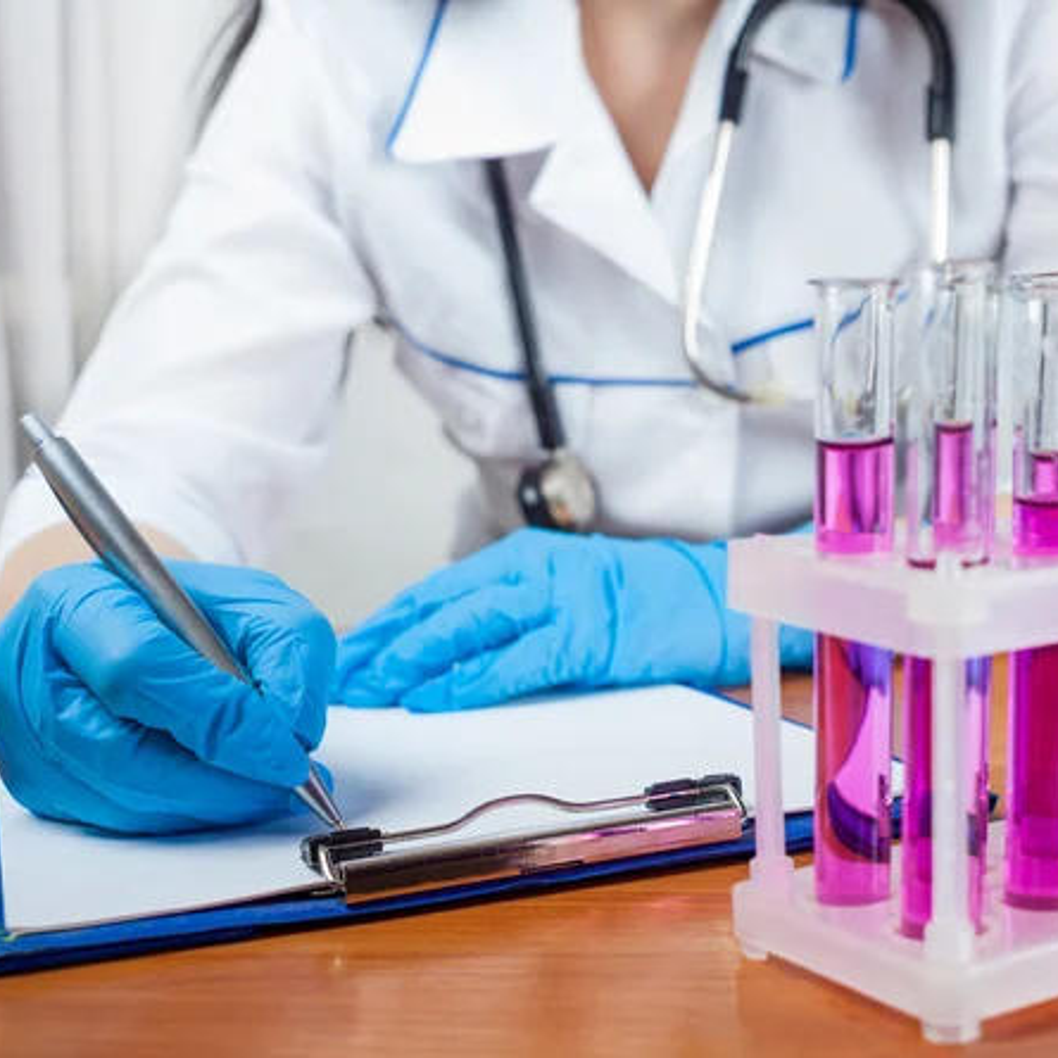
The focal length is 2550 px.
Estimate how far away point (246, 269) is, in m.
0.939
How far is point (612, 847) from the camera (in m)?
0.568
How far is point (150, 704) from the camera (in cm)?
58.8
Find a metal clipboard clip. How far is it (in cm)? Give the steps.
Location: (529, 847)
Edge pixels: (310, 866), (742, 809)
Size in the image = sqrt((742 - 310)^2 + (866 - 809)^2) = 436 px
Physical size: about 9.6 cm
Distance = focal length * physical size / size in the image = 2550 * 9.6 / 436 = 56.1 cm
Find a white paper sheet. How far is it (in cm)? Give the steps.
Location: (391, 795)
Edge pixels: (5, 888), (897, 773)
Size in the image = sqrt((897 - 5)^2 + (888 - 773)^2) = 899 px
Physical size: about 22.5 cm
Distance = focal length * physical size / size in the image = 2550 * 22.5 / 899 = 63.8 cm
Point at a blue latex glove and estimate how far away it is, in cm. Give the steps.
Location: (555, 626)
Edge pixels: (341, 650), (807, 635)
Size in the image = sqrt((807 - 341)^2 + (650 - 635)^2) = 466 px
Physical size: about 14.0 cm
Distance = focal length * physical size / size in the image = 2550 * 14.0 / 466 = 76.6 cm
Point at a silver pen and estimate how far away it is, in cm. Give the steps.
Location: (143, 571)
Edge pixels: (24, 419), (343, 828)
Size in the image = sqrt((343 - 24)^2 + (828 - 419)^2) = 519 px
Physical size: about 12.3 cm
Distance = focal length * physical size / size in the image = 2550 * 12.3 / 519 = 60.4 cm
